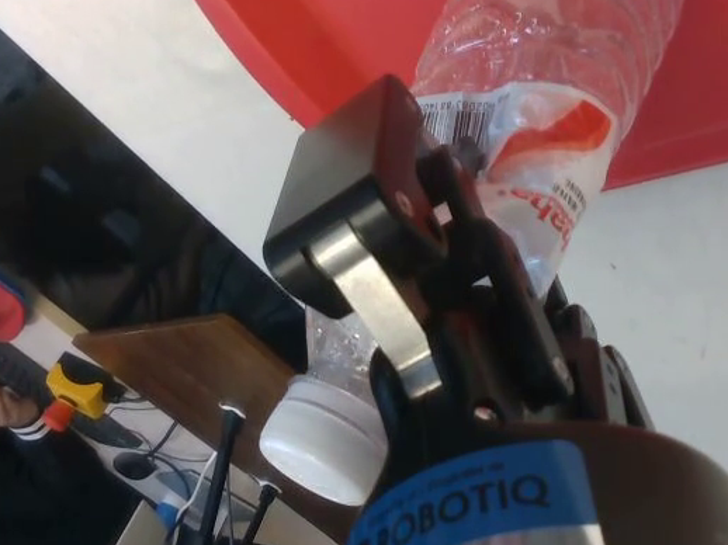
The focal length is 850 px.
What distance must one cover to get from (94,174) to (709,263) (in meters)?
1.513

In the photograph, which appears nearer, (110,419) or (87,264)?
(110,419)

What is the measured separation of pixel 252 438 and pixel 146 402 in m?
0.226

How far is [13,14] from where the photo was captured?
553mm

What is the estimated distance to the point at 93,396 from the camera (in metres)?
1.231

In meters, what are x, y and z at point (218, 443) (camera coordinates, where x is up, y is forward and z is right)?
(-0.245, 1.221, -0.209)

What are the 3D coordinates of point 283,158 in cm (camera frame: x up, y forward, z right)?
(7.3, 55.0, -5.2)

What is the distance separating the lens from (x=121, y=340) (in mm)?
1059

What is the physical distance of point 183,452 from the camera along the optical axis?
139.9 centimetres

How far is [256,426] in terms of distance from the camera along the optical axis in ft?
3.588

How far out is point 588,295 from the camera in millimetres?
527

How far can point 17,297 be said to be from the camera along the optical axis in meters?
1.130

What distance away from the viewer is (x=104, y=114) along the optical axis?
599 mm

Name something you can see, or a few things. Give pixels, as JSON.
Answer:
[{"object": "bottle", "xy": [555, 83]}]

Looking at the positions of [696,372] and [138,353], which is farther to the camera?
[138,353]

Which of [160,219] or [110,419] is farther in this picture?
[160,219]

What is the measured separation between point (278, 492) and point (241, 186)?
800 mm

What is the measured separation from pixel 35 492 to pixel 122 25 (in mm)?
1362
